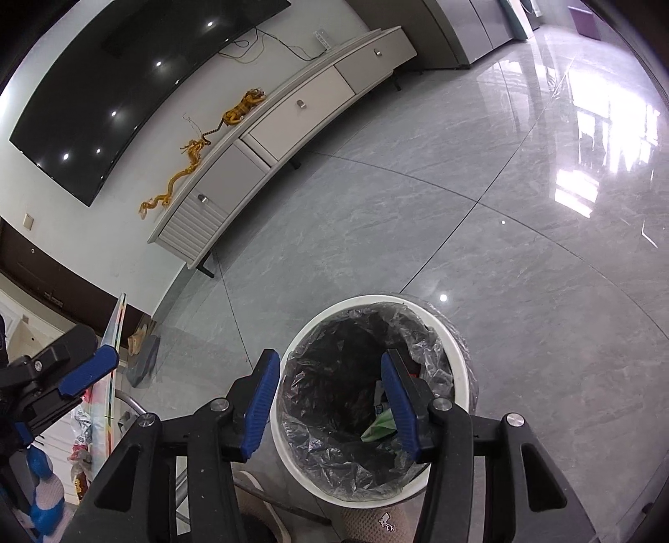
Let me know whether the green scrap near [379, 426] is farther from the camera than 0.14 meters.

yes

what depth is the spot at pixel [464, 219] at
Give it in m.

approx. 0.579 meters

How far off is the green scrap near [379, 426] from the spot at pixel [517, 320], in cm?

approx. 33.6 centimeters

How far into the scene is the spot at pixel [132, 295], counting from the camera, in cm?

approx. 133.9 centimeters

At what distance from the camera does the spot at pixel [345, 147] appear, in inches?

approx. 43.7 inches

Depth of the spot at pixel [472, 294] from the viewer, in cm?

approx. 49.2 centimeters

